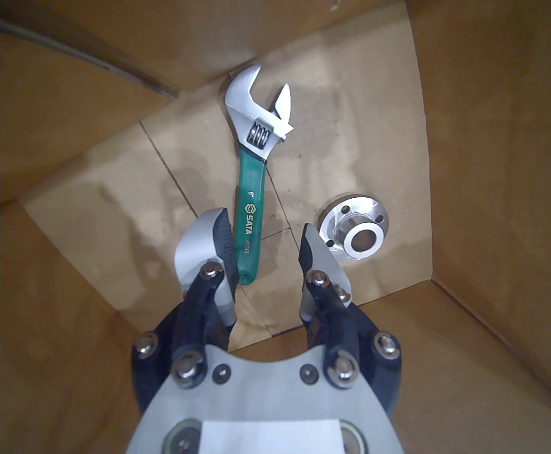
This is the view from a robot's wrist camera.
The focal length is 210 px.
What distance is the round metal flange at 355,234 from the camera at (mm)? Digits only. 148
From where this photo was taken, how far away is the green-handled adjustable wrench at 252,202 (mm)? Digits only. 145
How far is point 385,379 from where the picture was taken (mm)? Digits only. 62
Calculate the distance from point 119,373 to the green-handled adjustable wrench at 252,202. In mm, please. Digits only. 179
